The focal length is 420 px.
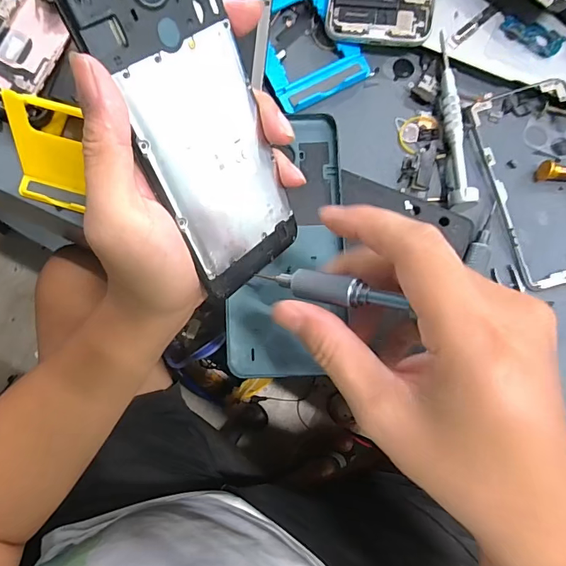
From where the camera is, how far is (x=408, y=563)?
45.7 centimetres

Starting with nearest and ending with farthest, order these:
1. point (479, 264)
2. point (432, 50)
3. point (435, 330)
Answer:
point (435, 330) → point (479, 264) → point (432, 50)

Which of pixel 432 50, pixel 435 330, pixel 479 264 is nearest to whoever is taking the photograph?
pixel 435 330

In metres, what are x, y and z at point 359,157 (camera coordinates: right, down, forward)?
(0.050, -0.087, 0.320)

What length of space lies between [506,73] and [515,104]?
2.2 centimetres

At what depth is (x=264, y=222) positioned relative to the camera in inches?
9.90

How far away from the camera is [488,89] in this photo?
0.343 m

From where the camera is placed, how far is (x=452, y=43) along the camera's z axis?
33.7cm

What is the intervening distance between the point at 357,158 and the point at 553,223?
143mm

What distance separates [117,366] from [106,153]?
0.129 m

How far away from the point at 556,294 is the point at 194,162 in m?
0.261

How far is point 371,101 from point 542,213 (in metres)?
0.144

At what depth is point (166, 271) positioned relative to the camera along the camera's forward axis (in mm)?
201

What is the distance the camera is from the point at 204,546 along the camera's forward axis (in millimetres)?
336

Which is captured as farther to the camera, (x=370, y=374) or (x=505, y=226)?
(x=505, y=226)

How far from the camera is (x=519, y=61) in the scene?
1.117ft

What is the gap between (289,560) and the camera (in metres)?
0.368

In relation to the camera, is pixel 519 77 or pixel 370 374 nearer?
pixel 370 374

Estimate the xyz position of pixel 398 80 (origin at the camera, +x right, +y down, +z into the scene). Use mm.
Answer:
(79, -146, 338)

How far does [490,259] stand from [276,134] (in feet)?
0.555

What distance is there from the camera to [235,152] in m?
0.228

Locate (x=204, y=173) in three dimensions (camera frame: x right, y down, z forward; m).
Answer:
(-0.043, -0.055, 0.217)
